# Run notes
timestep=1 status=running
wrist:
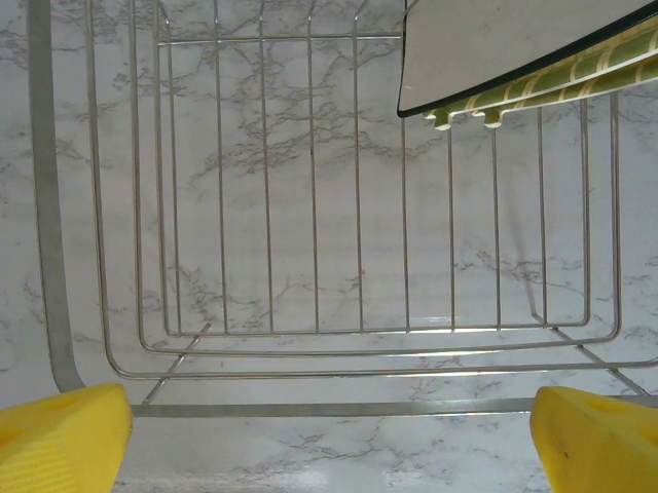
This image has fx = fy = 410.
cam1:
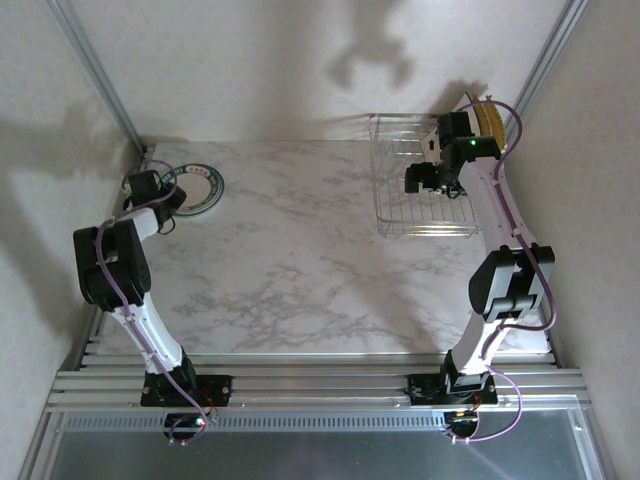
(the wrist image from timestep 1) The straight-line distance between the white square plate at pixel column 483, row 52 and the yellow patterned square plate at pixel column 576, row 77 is 4.5 centimeters.
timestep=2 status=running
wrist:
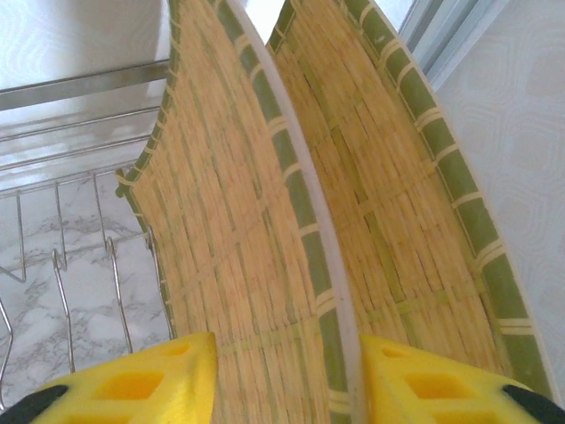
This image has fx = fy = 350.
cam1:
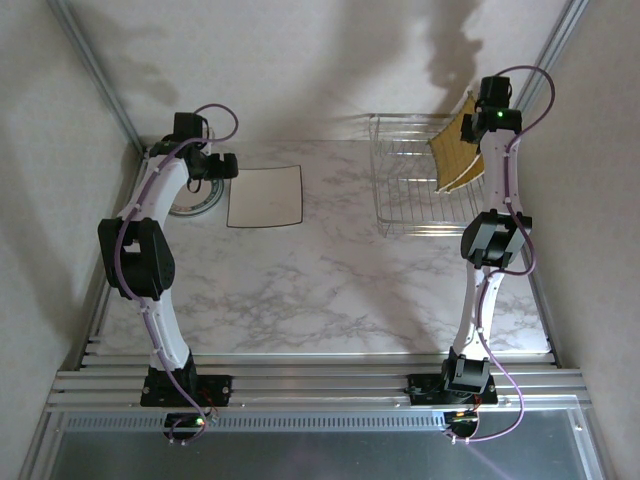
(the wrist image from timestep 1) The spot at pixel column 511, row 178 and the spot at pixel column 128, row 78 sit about 28.5 centimeters from each other.
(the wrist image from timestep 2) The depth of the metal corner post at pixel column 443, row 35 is 25.5 centimeters.
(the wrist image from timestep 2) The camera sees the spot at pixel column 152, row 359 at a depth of 7.4 centimeters.
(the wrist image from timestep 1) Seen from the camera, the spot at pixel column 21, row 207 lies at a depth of 29.2 centimeters.
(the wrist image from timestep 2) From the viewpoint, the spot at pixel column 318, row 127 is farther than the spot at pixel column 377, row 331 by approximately 2.3 centimeters.
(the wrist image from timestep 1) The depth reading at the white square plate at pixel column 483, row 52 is 20.4 centimeters.
